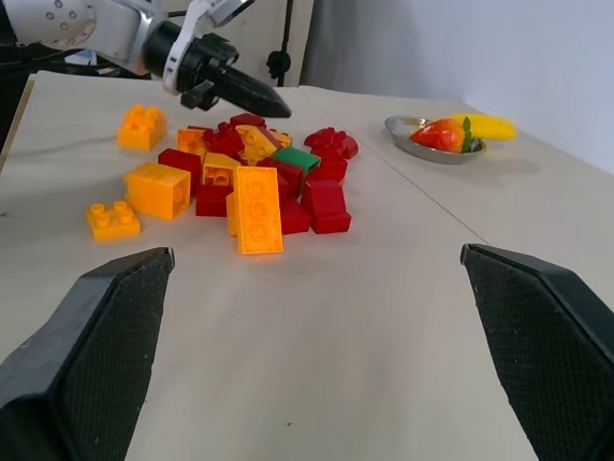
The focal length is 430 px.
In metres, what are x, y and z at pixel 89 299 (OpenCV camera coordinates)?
(-0.036, 0.011, 0.070)

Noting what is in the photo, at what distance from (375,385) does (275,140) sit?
0.278 m

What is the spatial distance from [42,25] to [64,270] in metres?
0.201

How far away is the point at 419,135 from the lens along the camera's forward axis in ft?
1.853

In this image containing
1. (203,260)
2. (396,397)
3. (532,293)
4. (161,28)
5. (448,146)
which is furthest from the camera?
(448,146)

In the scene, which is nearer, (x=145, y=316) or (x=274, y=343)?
(x=145, y=316)

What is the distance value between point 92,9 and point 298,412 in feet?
1.139

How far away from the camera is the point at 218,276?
29.2cm

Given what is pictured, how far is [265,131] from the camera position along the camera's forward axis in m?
0.443

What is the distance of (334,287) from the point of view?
0.303m

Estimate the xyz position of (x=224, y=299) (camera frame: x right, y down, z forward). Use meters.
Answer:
(-0.053, 0.044, 0.274)

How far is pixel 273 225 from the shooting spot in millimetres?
322

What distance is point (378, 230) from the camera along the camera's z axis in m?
0.384

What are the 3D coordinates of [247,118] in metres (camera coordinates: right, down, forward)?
(-0.066, -0.124, 0.472)

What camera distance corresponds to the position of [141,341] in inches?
3.21

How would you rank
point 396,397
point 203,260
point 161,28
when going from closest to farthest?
point 396,397 < point 203,260 < point 161,28

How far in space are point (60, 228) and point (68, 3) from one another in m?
0.177

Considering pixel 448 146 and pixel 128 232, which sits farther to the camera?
pixel 448 146

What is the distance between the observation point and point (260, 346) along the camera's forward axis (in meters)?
0.243

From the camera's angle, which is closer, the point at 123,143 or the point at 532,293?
the point at 532,293

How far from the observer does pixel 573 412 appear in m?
0.066

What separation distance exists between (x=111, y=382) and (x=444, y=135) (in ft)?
1.796

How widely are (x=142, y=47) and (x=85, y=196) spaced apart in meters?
0.142
